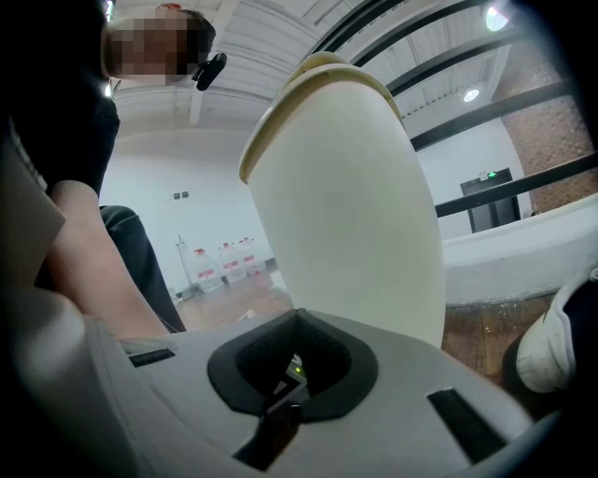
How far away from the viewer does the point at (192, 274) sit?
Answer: 176.6cm.
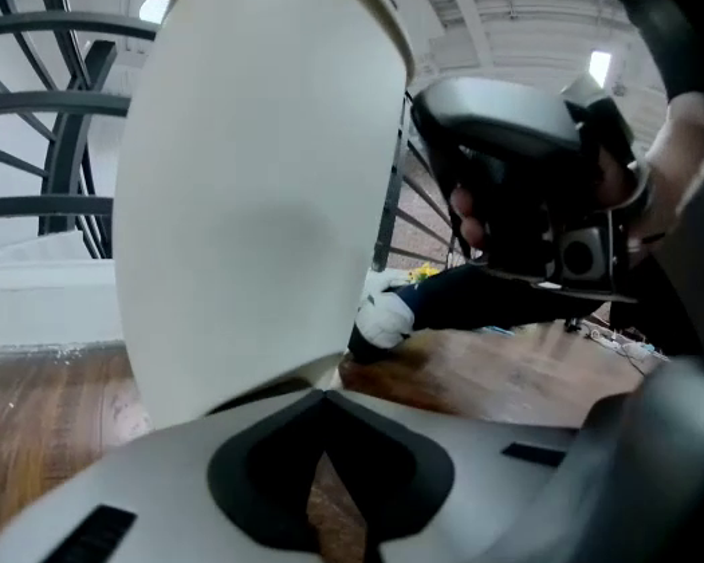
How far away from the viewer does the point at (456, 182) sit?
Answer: 11.1cm.
